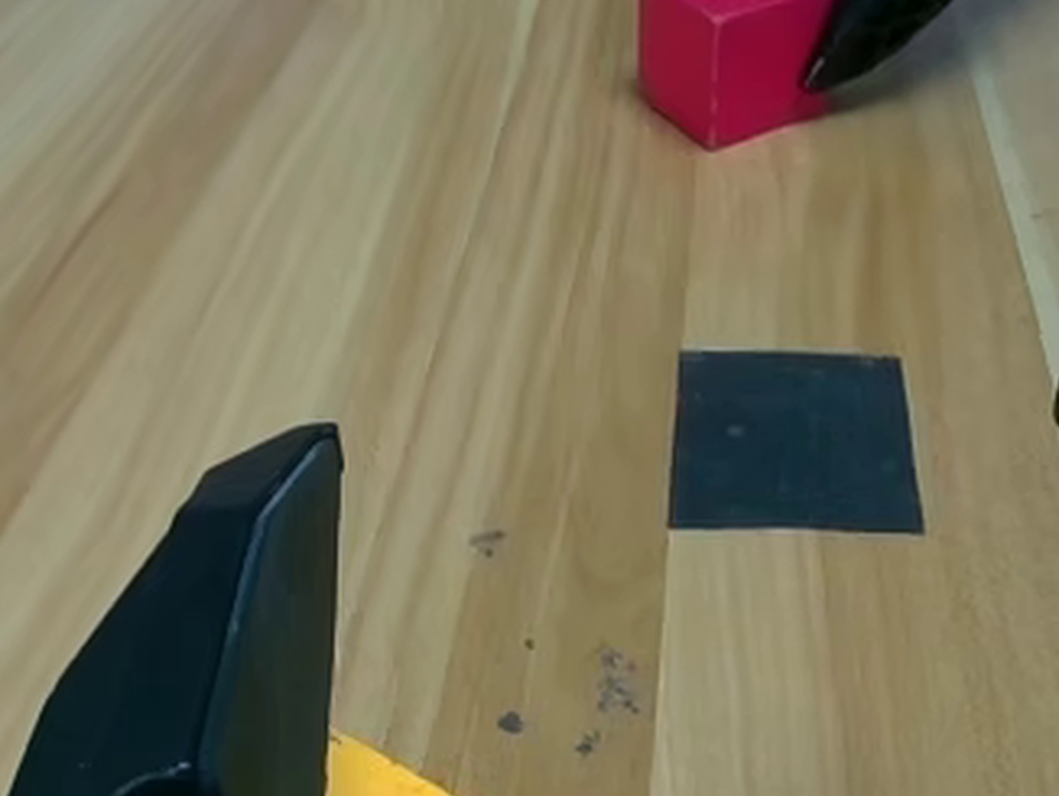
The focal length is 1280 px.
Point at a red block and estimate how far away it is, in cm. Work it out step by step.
Pixel: (729, 14)
Opposite edges: (641, 45), (813, 45)
Apparent size = 813 − 641 = 172 px
Physical size ≈ 4.9 cm
Distance from the camera = focal length × physical size / apparent size = 1280 × 4.9 / 172 = 36.5 cm
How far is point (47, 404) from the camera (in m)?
0.295
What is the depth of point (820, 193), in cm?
33.9
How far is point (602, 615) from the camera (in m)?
0.237
